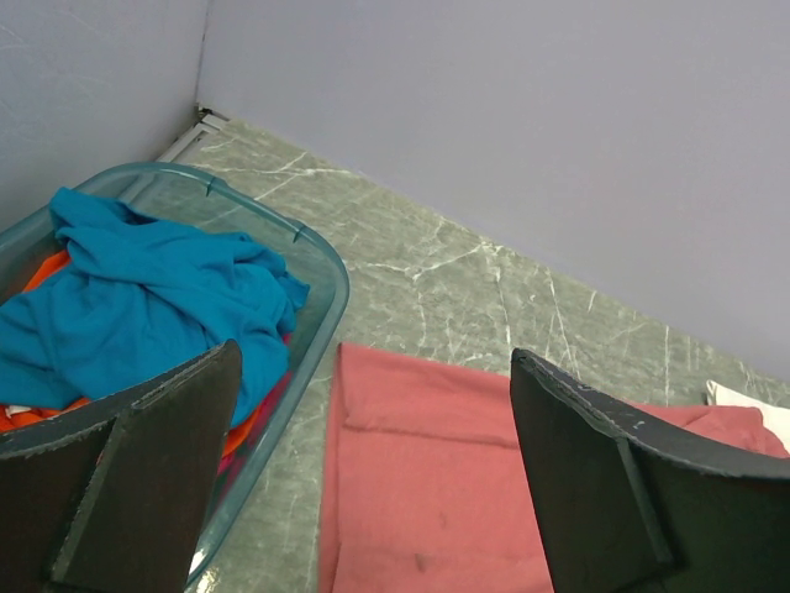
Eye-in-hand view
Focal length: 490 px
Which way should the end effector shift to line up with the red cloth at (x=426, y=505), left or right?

For the red cloth at (x=426, y=505), it's right.

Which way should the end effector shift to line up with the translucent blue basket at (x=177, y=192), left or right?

For the translucent blue basket, it's left.

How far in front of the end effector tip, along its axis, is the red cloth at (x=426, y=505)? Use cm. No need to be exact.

5 cm forward.

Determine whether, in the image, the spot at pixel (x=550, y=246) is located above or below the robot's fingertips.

The spot at pixel (x=550, y=246) appears above the robot's fingertips in the image.

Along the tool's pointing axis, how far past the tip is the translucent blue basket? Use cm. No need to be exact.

30 cm forward.

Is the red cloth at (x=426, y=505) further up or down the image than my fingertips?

In the image, the red cloth at (x=426, y=505) appears further down.

